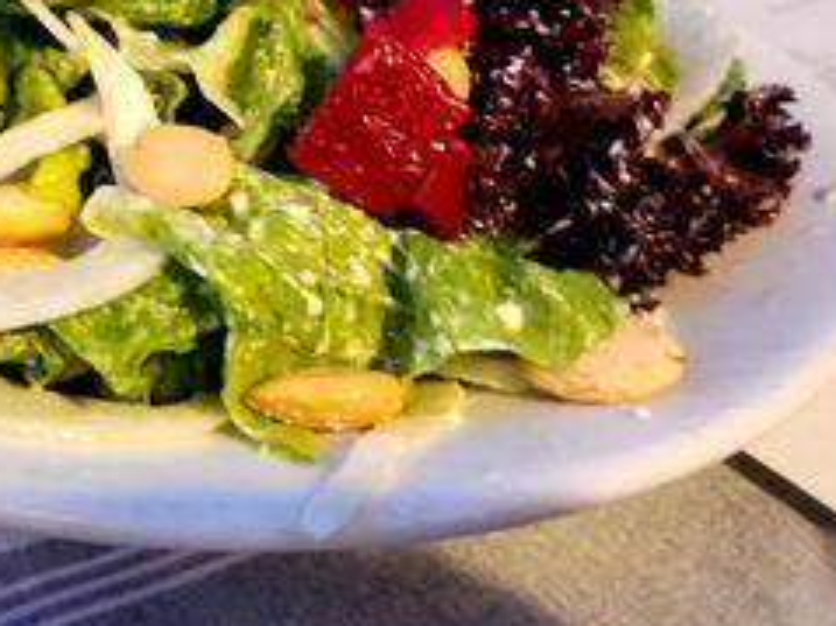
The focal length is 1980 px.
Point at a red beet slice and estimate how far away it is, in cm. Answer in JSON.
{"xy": [379, 127], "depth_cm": 31.0}
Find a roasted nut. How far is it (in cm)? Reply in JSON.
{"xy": [330, 396], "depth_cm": 27.9}
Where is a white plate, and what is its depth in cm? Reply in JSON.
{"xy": [218, 473], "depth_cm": 26.8}
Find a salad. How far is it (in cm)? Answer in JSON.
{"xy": [194, 141], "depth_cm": 30.6}
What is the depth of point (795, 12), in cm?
48.3
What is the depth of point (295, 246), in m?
0.298
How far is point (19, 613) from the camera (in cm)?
29.8
